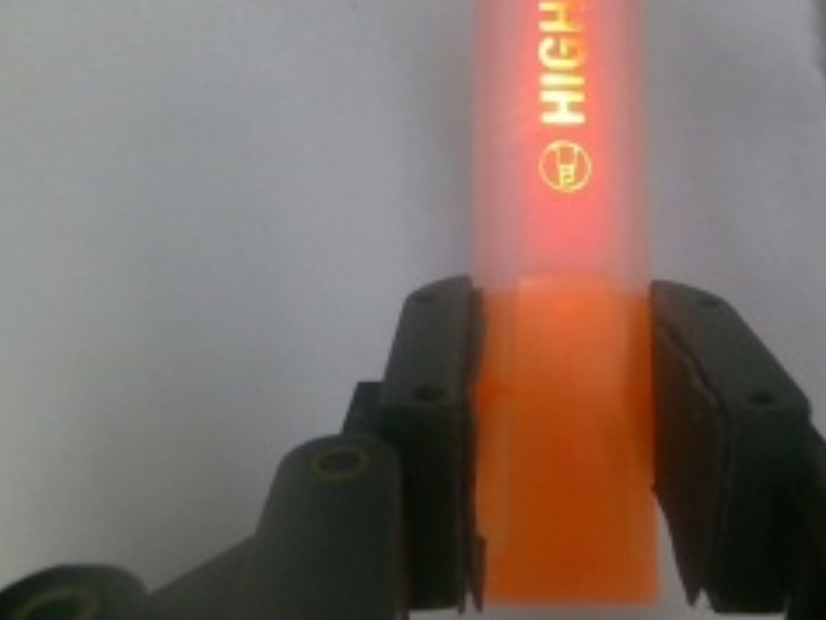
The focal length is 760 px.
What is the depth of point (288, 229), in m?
0.17
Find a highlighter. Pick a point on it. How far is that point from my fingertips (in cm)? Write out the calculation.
Where the fingertips would meet: at (552, 340), depth ≈ 11.2 cm
Highlighter: at (561, 397), depth ≈ 8.1 cm
Ahead = object depth − fingertip depth = 8.1 − 11.2 = -3.1 cm
Right of the fingertips ≈ -0.1 cm
Down from the fingertips ≈ 0.4 cm
Total distance = √(ahead² + right² + down²) = √((-3.1)² + (-0.1)² + 0.4²) = 3.1 cm
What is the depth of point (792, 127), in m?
0.17
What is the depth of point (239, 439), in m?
0.15
